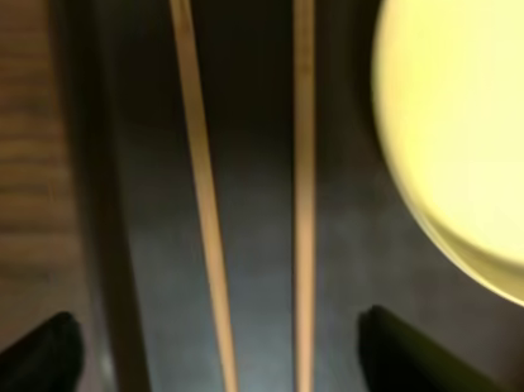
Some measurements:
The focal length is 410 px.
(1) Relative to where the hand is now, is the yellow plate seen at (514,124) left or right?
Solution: right
